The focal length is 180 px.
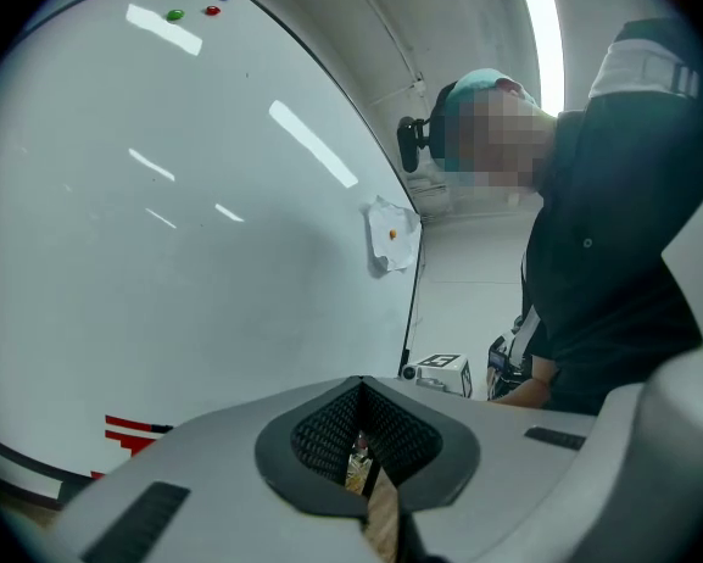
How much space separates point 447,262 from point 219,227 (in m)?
2.309

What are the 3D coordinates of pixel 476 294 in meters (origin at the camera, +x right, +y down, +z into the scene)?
(1.345, 0.135, 1.736)

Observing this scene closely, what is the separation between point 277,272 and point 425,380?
238 mm

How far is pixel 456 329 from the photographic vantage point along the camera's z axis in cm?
171.1

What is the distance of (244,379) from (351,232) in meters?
0.297

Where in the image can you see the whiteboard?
(150,216)

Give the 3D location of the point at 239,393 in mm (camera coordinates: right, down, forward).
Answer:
(-140, 137, 187)

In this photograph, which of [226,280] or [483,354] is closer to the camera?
[226,280]

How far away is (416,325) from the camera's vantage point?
1.972 m

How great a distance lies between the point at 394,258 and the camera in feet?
1.519

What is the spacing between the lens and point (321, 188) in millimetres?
292

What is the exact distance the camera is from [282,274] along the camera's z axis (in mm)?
243

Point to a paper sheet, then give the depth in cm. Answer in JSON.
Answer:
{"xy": [388, 234], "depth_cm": 44.6}

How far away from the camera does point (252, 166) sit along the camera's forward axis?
0.205 meters

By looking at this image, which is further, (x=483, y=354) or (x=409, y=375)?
(x=483, y=354)

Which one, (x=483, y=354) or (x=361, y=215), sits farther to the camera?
(x=483, y=354)

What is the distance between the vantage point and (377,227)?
411 mm

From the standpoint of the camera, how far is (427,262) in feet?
7.302

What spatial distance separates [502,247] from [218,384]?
2.512 metres
